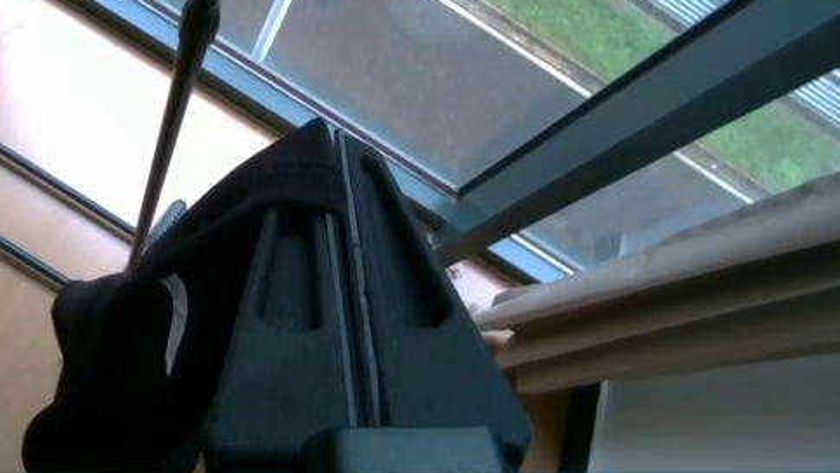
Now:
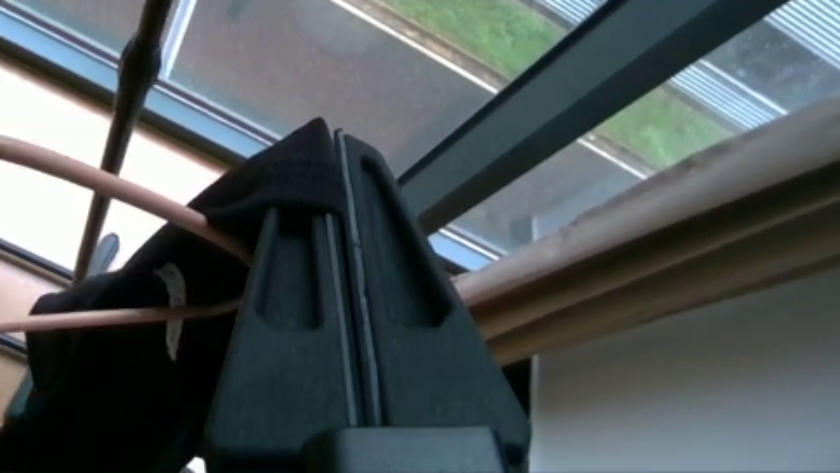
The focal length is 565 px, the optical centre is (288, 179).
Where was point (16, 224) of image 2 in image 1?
[95, 181]
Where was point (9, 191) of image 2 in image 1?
[92, 149]
